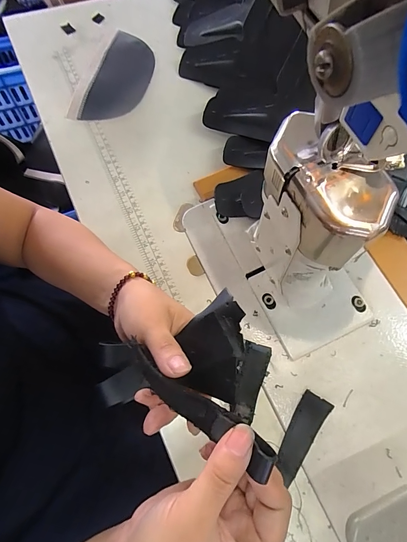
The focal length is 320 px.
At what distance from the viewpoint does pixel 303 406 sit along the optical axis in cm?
31.8

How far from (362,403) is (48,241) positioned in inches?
14.13

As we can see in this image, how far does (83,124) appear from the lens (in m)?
0.440

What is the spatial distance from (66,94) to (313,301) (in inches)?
17.26

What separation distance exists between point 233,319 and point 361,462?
0.215 meters

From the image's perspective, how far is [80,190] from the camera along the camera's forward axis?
40.4 centimetres

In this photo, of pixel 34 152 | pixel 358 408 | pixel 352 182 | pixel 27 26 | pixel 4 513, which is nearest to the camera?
pixel 352 182

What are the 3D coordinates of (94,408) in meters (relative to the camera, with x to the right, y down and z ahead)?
(-0.134, 0.170, 0.396)

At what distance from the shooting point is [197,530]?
0.529 feet

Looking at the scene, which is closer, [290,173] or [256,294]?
[290,173]

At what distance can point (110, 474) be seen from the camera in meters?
0.393

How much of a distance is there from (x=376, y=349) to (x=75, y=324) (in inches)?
15.73

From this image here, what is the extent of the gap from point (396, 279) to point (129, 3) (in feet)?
1.950

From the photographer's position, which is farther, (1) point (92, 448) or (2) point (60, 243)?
(1) point (92, 448)

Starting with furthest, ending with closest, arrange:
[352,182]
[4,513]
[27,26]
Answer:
[27,26] > [4,513] > [352,182]

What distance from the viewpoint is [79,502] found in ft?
1.258

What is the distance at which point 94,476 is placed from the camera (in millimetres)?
390

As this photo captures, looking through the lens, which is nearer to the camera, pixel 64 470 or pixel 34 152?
pixel 64 470

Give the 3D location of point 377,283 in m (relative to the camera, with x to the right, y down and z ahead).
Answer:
(0.194, 0.014, 0.358)

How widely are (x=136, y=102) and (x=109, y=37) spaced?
135mm

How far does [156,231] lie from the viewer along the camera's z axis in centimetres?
39.1

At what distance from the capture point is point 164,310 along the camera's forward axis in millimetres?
242

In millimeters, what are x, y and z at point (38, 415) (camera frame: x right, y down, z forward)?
(-191, 167, 372)
